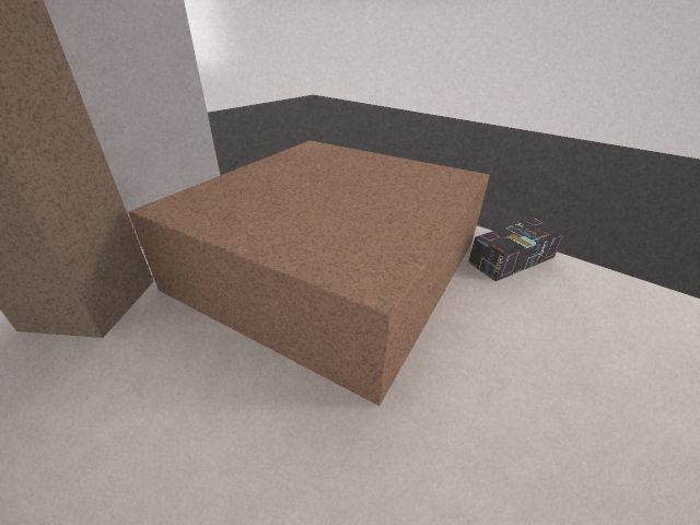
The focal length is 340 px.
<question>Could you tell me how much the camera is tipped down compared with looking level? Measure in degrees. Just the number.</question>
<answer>35</answer>
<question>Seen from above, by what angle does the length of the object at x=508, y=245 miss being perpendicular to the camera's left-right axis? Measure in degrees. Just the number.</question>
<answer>60</answer>
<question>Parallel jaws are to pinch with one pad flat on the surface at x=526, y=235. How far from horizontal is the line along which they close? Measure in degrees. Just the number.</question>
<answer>90</answer>
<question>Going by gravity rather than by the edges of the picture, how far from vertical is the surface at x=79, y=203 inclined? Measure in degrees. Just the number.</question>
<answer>0</answer>
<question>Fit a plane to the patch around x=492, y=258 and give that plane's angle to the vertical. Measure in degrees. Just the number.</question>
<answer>0</answer>
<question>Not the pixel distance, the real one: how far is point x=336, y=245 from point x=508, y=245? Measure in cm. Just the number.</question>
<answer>18</answer>
